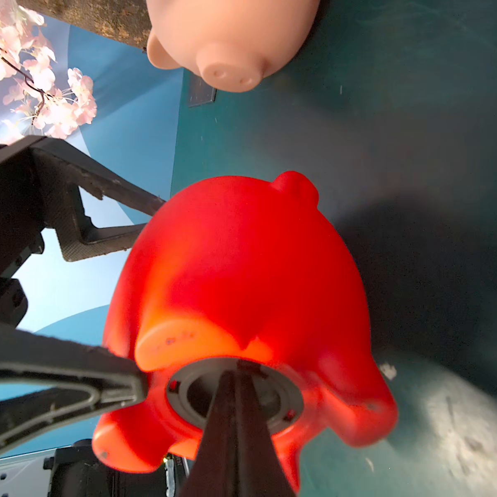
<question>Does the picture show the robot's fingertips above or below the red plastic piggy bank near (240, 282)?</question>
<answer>In the picture, the robot's fingertips are below the red plastic piggy bank near (240, 282).</answer>
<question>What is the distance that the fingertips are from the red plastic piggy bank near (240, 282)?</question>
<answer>Estimated at 4.2 cm.</answer>
